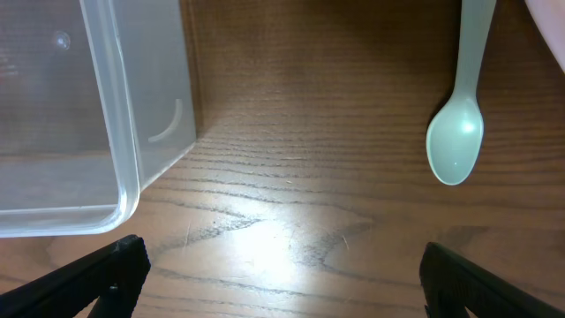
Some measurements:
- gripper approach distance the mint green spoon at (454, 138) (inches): 3.8
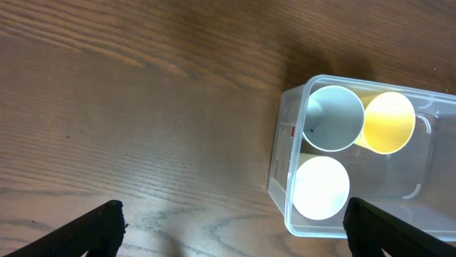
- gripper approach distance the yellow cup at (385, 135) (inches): 7.8
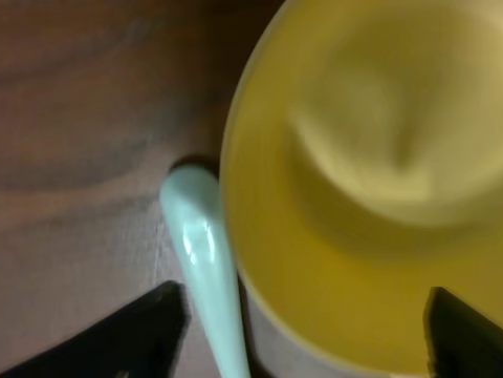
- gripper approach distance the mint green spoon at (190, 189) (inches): 1.4
